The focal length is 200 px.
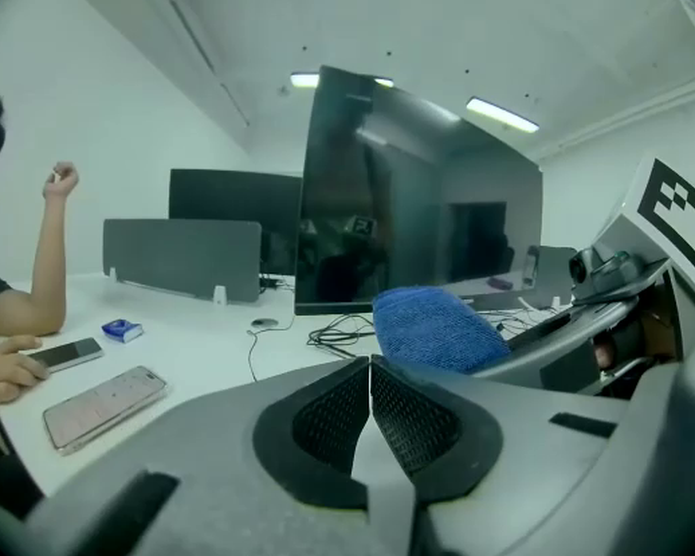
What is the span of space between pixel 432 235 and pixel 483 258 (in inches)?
5.60

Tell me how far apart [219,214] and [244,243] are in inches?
11.03

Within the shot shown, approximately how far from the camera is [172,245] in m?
0.544

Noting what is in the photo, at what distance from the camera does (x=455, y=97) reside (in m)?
2.014

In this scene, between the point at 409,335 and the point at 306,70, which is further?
the point at 306,70

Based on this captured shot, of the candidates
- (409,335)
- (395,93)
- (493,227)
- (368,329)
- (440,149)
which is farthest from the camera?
(368,329)

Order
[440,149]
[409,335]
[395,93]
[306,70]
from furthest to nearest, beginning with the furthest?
[306,70] → [440,149] → [395,93] → [409,335]

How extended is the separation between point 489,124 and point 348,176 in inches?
151.94

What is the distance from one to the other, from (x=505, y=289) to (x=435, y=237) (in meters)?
0.248

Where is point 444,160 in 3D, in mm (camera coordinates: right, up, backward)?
(165, 199, -290)

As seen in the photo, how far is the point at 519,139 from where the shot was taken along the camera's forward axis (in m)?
2.330

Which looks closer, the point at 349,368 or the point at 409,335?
the point at 349,368

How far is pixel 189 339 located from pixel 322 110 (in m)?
0.451

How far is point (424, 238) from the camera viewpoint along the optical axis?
306 mm

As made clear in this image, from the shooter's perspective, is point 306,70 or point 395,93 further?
point 306,70

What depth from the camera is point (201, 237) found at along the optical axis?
540mm

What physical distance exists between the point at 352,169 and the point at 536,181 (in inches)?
19.85

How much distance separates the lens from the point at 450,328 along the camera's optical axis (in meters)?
0.116

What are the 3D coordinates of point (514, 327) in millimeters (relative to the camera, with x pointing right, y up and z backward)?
(452, -146, -454)

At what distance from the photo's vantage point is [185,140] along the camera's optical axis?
1.626 m

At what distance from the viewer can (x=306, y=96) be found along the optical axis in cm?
238.2

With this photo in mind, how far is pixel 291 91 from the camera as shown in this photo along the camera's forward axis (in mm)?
2300

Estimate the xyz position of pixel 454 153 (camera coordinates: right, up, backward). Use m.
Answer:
(0.188, 0.218, -0.292)
